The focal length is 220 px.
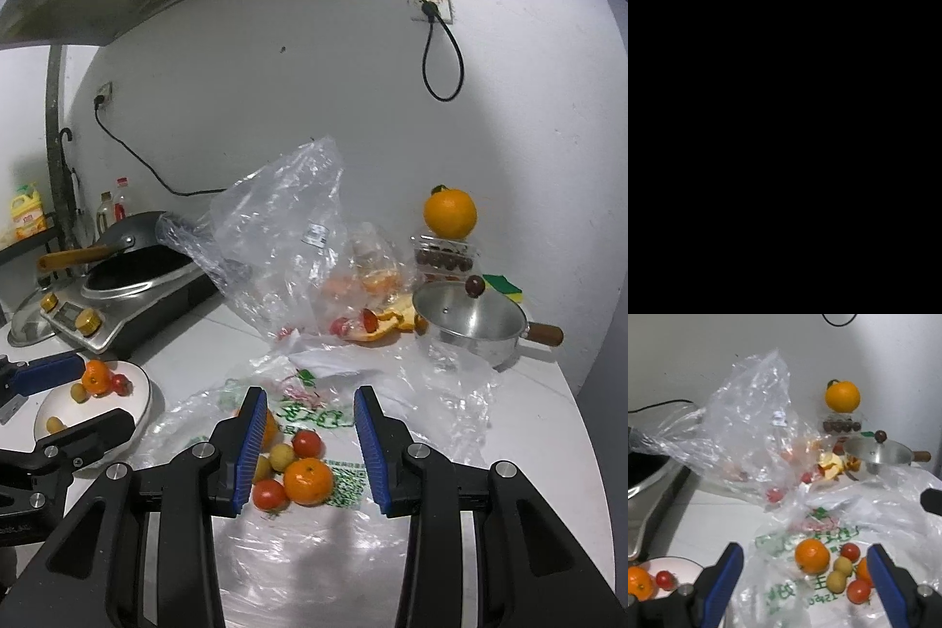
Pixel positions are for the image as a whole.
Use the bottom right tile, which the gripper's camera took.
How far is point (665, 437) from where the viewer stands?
415 millimetres

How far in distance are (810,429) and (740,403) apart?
21.7cm

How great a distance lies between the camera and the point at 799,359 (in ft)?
1.933

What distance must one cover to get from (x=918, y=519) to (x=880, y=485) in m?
0.079

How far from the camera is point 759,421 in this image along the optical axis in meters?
0.373

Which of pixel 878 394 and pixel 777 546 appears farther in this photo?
pixel 878 394

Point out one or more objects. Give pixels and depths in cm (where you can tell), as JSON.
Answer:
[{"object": "small tomato", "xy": [664, 580], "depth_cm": 21.6}, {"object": "crumpled clear bag", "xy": [752, 424]}, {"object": "white plate", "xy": [678, 564], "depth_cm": 23.9}, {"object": "tangerine", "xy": [636, 582], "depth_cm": 18.9}, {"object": "worktop", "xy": [720, 519], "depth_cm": 37.1}, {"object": "flattened printed bag", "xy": [822, 603], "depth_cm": 21.2}]

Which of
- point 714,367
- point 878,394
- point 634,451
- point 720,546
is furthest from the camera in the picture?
point 878,394

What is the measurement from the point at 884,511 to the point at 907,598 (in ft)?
0.881

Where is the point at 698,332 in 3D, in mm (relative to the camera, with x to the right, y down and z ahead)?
(-264, -416, 505)

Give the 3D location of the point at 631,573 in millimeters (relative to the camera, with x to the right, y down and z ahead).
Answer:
(-196, 119, 195)

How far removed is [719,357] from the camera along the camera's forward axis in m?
0.553

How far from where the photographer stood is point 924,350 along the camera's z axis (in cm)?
60.2

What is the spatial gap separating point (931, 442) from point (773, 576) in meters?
0.879

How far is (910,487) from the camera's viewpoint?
0.293 metres

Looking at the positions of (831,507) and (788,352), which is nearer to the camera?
(831,507)

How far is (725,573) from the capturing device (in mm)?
86

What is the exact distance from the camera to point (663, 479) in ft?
1.131
